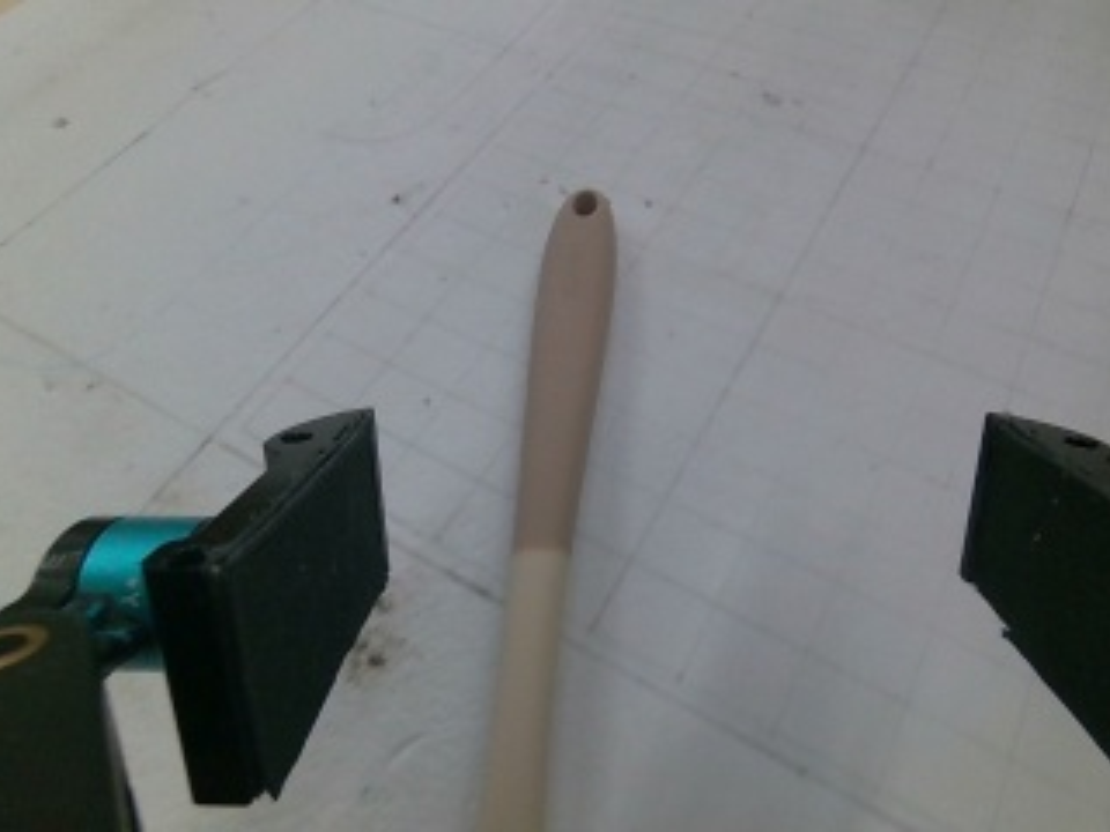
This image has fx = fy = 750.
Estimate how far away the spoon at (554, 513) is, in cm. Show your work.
True size ≈ 1.5 cm
Endpoints: (520, 509), (578, 516)
Size in the image = √((578 − 520)² + (516 − 509)²) = 58 px
Distance from the camera = focal length × true size / size in the image = 750 × 1.5 / 58 = 19.4 cm
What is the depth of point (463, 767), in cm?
16.5
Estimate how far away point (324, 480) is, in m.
0.08
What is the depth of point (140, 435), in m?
0.22
